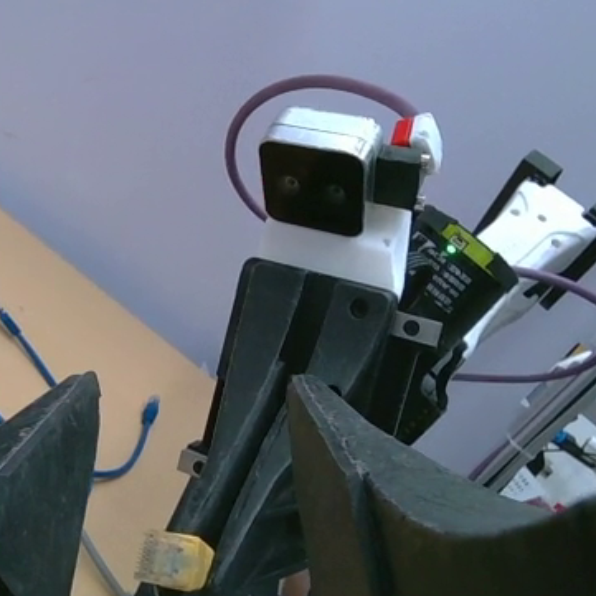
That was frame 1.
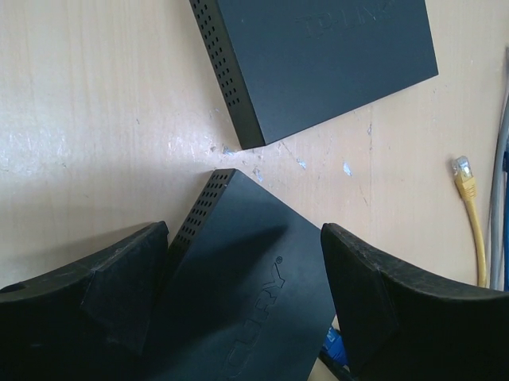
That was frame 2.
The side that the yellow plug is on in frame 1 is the left.
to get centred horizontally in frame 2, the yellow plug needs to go left.
